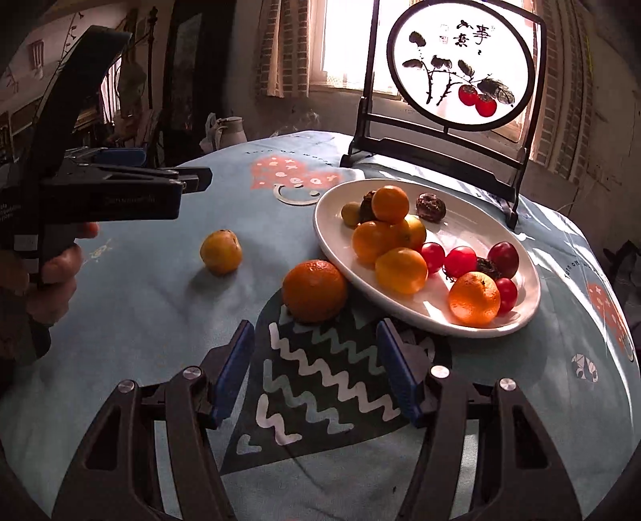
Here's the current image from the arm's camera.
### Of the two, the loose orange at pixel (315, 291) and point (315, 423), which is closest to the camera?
point (315, 423)

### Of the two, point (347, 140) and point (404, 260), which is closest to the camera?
point (404, 260)

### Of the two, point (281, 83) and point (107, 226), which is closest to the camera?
point (107, 226)

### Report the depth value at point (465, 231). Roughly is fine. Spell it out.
two hundred ninety millimetres

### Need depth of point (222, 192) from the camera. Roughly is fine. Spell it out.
three hundred twenty-one millimetres

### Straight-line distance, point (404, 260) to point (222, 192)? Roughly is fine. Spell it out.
two hundred sixty-five millimetres

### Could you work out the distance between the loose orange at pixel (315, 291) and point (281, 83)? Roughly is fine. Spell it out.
one thousand two hundred three millimetres

